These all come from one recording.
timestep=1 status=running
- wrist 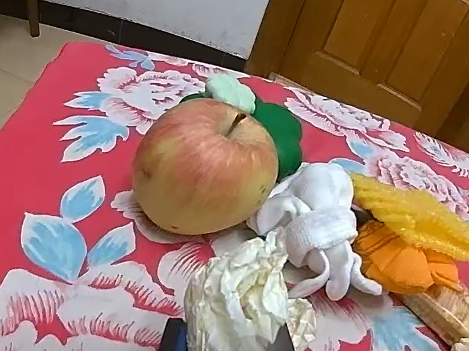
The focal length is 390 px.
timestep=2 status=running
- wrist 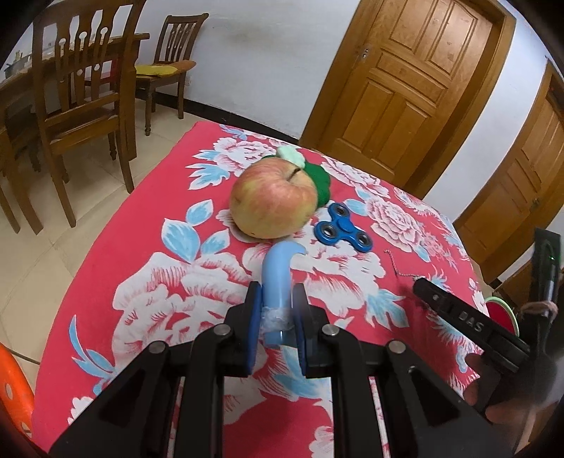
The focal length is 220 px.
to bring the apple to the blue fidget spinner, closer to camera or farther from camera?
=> farther
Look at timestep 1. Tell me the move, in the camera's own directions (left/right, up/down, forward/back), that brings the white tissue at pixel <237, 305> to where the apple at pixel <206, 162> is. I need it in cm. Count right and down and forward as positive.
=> [-1.3, -4.9, +6.7]
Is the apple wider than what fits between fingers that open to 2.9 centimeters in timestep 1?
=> yes
